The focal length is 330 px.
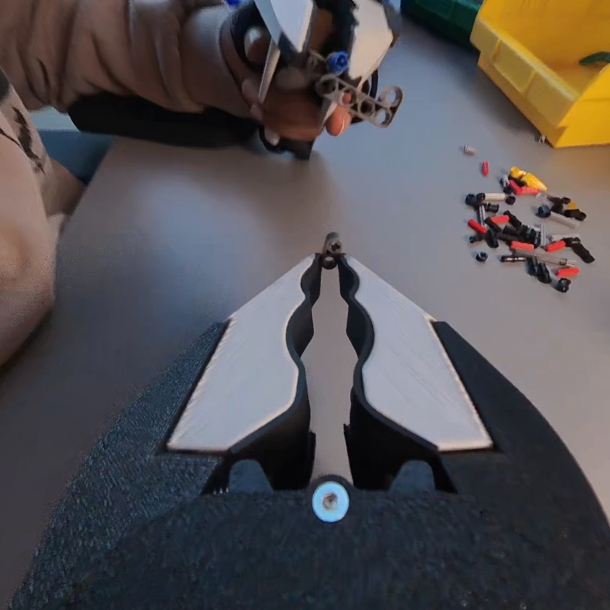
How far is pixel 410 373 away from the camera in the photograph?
78 mm

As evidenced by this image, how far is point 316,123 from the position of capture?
0.220 meters

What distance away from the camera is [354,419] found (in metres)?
0.079

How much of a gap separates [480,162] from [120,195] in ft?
1.038

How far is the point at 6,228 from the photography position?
0.199 m

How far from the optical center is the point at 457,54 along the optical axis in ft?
1.358

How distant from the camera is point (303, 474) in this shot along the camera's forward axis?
0.163 meters

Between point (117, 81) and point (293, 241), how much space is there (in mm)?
223

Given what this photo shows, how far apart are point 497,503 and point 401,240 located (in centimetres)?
20.9

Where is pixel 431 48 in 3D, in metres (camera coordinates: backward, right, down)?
(-0.423, 0.177, -0.359)

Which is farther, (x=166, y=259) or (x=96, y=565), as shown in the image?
(x=166, y=259)

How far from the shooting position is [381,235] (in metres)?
0.243

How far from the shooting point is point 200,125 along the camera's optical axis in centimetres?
30.1

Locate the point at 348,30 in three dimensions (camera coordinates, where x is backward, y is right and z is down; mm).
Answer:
(-135, 20, -120)

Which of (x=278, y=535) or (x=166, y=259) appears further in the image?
(x=166, y=259)
